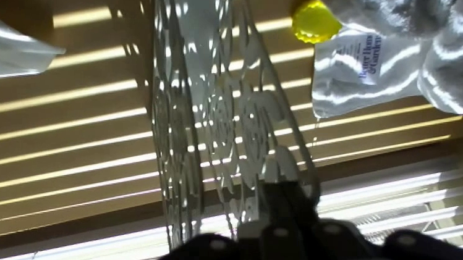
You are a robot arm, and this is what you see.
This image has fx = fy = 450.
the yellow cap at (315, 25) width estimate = 2.6 cm.
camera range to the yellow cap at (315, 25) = 29.0 cm.
